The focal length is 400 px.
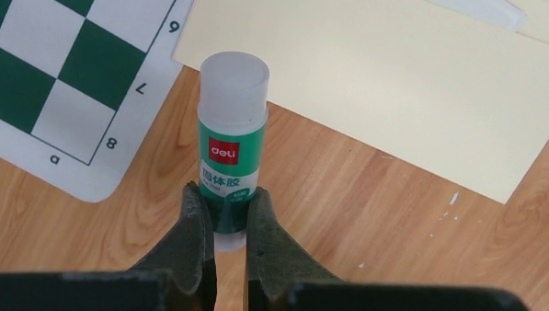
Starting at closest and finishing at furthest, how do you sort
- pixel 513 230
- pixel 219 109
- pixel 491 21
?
pixel 219 109
pixel 491 21
pixel 513 230

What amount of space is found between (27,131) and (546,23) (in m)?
0.296

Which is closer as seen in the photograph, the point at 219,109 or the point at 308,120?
the point at 219,109

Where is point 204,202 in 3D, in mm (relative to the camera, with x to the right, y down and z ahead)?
(-22, 14, 120)

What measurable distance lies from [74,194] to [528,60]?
272mm

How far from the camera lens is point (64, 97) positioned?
0.691 ft

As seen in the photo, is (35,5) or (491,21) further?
(491,21)

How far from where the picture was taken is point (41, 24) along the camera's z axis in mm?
198

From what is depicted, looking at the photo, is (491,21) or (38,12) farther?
(491,21)

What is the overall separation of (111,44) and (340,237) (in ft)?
0.582

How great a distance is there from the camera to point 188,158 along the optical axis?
9.04 inches

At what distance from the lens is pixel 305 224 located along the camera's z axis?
250 millimetres

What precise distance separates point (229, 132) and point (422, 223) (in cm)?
19.4

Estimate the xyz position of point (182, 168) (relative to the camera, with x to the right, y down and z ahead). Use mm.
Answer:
(-55, 8, 231)

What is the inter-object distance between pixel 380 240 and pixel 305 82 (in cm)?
11.2

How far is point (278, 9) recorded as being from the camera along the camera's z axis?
210mm

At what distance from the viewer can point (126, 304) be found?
0.104ft

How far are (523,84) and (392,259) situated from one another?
0.424ft

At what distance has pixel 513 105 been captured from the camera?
0.791 feet

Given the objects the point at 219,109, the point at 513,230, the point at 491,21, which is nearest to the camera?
the point at 219,109

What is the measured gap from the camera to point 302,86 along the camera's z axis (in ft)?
0.733

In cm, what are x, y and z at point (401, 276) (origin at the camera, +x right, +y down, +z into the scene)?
(8.2, 7.9, 26.8)

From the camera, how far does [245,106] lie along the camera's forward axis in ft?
0.318
